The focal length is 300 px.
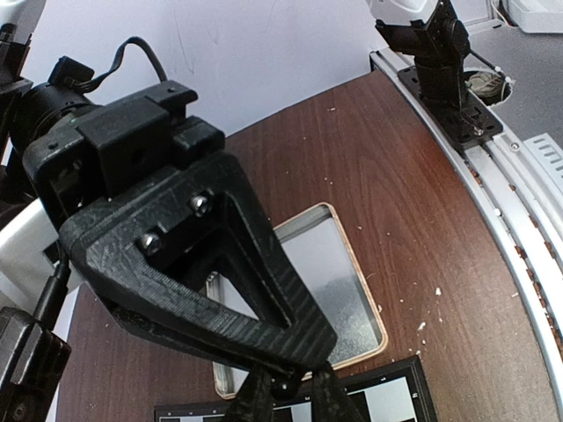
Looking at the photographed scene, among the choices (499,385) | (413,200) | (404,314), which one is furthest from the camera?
(413,200)

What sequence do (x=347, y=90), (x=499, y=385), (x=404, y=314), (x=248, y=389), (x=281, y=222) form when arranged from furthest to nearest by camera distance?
(x=347, y=90) > (x=281, y=222) > (x=404, y=314) > (x=499, y=385) > (x=248, y=389)

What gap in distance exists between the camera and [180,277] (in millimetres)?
110

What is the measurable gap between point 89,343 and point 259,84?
0.569 m

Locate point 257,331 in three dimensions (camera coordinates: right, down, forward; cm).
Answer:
(-0.9, 3.2, 8.0)

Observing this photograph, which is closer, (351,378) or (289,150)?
(351,378)

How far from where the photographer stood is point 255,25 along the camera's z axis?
0.442m

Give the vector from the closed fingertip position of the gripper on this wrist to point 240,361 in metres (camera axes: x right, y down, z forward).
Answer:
(-0.018, -0.004, 0.001)

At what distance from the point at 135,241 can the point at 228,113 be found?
550 mm

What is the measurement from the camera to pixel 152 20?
15.92 inches

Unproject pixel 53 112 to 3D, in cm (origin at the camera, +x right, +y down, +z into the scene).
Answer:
(-11.4, -5.1, 10.5)

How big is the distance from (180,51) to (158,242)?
1.702 ft

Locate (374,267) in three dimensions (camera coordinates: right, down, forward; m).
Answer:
(0.080, 0.045, 0.268)

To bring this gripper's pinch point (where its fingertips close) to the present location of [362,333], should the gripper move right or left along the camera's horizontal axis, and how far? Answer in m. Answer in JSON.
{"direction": "right", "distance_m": 0.062}

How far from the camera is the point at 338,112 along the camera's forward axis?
1.400 feet

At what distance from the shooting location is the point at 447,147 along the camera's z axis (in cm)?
30.1

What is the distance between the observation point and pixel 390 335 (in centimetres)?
22.6

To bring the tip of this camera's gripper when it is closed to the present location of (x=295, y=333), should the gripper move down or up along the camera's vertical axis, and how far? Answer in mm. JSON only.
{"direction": "up", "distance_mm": 19}

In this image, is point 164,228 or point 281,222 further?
point 281,222

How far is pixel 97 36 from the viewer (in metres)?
0.400

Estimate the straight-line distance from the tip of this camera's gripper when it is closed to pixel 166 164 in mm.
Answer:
84

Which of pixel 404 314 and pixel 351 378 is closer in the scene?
pixel 351 378

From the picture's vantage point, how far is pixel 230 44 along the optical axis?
46.3 cm

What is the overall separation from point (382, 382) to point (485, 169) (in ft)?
0.767

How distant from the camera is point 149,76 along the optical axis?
0.485 m

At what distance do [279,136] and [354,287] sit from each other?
0.286 meters
